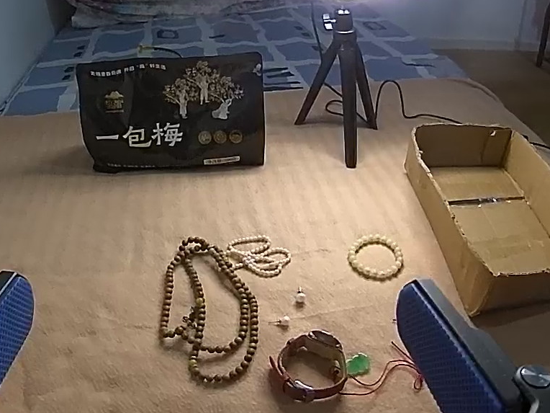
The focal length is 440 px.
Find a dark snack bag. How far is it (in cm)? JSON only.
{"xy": [150, 112], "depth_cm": 56.5}
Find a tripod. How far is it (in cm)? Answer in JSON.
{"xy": [343, 47], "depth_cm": 56.4}
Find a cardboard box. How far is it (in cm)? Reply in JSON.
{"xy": [518, 239], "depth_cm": 41.3}
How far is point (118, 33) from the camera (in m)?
1.19
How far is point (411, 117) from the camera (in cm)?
68.7
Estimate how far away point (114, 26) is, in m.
1.26
